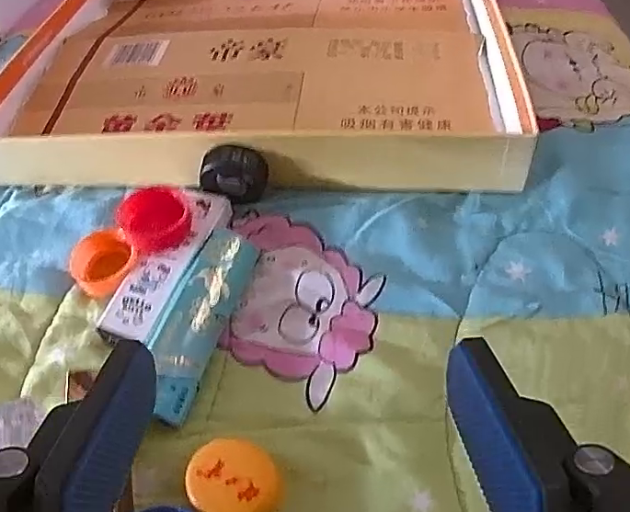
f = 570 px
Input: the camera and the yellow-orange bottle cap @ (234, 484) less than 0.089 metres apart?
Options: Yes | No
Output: No
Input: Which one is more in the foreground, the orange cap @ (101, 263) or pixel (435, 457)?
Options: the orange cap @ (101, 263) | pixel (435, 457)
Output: pixel (435, 457)
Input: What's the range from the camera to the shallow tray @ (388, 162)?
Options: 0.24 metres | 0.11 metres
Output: 0.24 metres
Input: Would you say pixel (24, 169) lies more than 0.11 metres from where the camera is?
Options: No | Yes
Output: Yes
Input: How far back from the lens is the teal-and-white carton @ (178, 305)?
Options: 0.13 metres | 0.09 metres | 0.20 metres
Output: 0.20 metres
